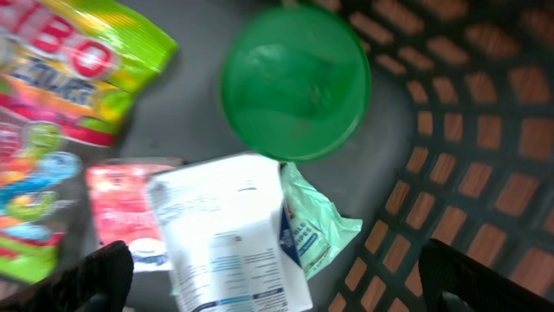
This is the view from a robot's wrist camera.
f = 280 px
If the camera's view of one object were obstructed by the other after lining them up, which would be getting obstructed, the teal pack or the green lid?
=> The teal pack.
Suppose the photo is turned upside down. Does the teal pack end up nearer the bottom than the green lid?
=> No.
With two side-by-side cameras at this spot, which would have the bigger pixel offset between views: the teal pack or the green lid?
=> The green lid.
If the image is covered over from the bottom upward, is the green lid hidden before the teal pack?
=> No.
